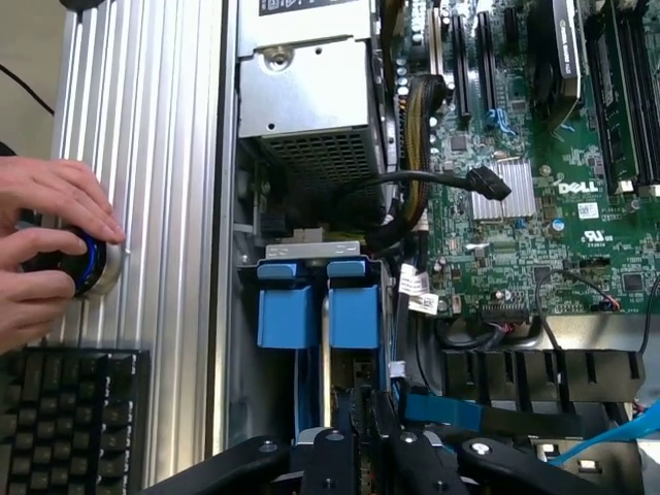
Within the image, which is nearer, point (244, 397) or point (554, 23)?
point (244, 397)

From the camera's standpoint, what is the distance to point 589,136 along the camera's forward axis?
1.000 ft

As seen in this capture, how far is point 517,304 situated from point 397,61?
0.723 feet

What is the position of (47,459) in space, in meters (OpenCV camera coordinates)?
(-0.230, 0.169, 0.328)

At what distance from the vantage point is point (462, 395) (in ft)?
0.732

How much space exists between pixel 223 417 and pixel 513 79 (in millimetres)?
323

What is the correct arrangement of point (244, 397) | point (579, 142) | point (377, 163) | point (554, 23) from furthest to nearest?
point (579, 142), point (554, 23), point (377, 163), point (244, 397)

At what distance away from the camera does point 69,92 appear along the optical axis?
43.6cm

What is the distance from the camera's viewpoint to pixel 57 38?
1.526m

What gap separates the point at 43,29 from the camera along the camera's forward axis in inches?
61.11

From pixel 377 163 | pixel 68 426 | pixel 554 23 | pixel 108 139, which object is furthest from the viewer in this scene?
pixel 108 139

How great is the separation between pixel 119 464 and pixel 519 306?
1.096ft

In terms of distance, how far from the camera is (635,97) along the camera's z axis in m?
0.295

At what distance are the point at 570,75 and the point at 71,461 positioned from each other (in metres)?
0.457

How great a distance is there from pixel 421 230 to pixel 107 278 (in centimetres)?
29.1

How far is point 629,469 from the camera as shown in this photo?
198mm

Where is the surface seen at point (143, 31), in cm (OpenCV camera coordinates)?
(-20.0, -23.8, 43.3)

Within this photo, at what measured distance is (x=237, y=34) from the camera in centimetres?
20.2

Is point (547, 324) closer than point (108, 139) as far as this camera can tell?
Yes

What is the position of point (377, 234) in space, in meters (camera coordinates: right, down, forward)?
(0.031, -0.011, 0.255)

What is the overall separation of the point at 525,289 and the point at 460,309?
49 millimetres

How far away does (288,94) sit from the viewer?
193 millimetres

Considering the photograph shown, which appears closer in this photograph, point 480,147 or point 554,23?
point 554,23
